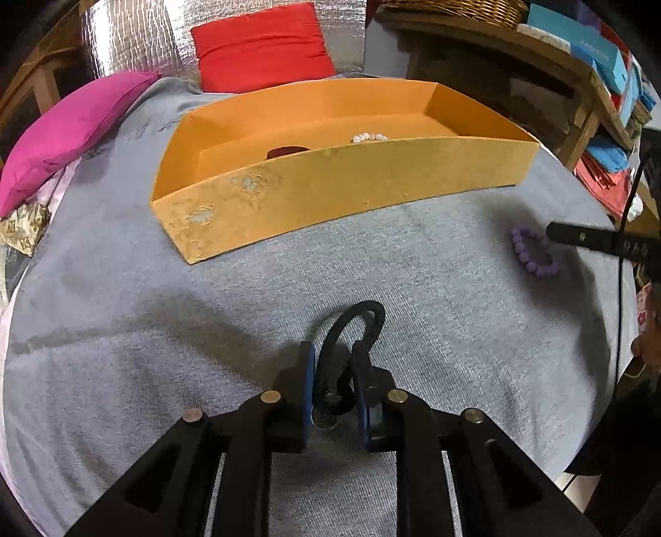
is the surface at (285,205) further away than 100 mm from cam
Yes
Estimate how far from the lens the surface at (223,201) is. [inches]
About 5.4 in
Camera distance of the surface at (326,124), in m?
About 0.283 m
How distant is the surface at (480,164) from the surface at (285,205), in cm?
About 17.4 cm
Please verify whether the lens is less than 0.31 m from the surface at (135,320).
Yes
